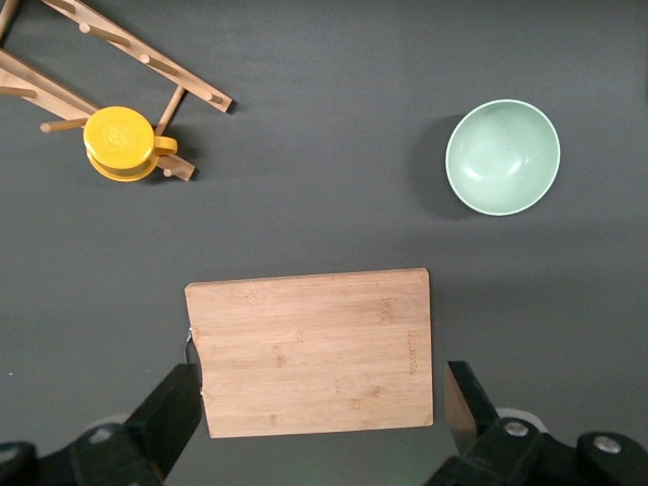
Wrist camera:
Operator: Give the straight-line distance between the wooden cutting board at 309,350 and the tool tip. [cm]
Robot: Distance is 43.7 cm.
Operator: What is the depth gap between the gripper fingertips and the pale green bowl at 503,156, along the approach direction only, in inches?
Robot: Around 14.9 in to go.
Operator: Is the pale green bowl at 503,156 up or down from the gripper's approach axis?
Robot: In the gripper's own frame, pointing straight at the pale green bowl at 503,156 requires the gripper to move up.
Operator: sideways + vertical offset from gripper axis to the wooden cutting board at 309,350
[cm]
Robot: The gripper should go 4.7 cm left and 14.3 cm down.
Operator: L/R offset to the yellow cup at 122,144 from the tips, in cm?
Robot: Looks like 22.9 cm left.
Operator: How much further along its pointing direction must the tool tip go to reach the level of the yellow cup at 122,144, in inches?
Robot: I'd say 11.2 in.
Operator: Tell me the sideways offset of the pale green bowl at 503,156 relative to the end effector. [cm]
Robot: That's 20.2 cm right.
